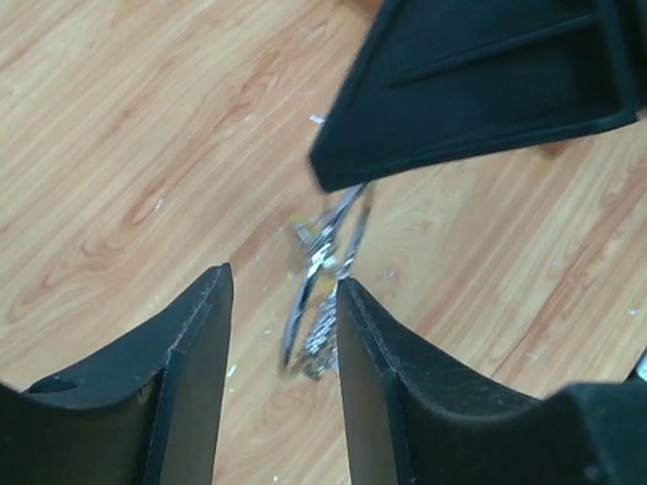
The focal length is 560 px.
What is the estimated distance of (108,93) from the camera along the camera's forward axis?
1.648 feet

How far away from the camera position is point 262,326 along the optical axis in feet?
1.38

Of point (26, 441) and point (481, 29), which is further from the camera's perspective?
point (481, 29)

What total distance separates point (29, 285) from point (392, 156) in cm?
39.0

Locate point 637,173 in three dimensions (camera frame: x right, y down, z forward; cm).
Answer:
(24.7, -5.5, 45.4)

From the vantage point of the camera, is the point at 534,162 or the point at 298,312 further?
the point at 534,162

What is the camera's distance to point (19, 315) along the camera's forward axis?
43.0 cm

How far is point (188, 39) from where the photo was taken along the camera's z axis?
0.52m

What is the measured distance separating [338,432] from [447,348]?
9.7 centimetres

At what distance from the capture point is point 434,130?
14.5cm

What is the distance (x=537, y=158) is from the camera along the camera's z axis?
46.2 centimetres

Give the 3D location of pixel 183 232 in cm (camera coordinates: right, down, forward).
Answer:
(-11.4, -0.8, 45.0)

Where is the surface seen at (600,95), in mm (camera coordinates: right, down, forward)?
(62, -33, 128)

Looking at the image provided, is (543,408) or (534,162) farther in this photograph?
(534,162)

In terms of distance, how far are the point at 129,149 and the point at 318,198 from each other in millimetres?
175

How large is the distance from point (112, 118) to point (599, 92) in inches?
17.75

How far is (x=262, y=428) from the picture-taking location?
0.40 m

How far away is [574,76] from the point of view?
5.07 inches

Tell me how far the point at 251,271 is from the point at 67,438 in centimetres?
39.2

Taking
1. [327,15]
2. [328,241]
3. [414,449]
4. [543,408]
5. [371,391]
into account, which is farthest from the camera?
[327,15]

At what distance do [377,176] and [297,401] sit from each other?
0.28m

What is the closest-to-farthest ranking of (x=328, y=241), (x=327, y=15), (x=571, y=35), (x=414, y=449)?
1. (x=414, y=449)
2. (x=571, y=35)
3. (x=328, y=241)
4. (x=327, y=15)

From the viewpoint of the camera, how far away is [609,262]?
429mm
